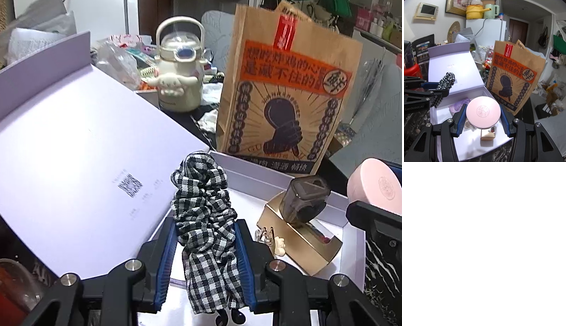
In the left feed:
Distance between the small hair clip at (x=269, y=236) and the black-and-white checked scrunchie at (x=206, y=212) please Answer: roughly 4.9 inches
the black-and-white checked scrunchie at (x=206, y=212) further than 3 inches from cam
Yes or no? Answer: yes
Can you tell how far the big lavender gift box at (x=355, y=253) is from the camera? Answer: roughly 7.5 inches
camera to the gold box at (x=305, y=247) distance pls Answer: roughly 7.9 inches
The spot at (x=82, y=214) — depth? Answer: roughly 6.6 inches
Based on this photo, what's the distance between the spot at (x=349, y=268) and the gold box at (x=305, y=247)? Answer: roughly 2.9 inches
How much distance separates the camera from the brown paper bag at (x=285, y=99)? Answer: roughly 9.1 inches
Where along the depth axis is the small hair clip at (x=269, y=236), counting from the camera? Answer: roughly 8.1 inches
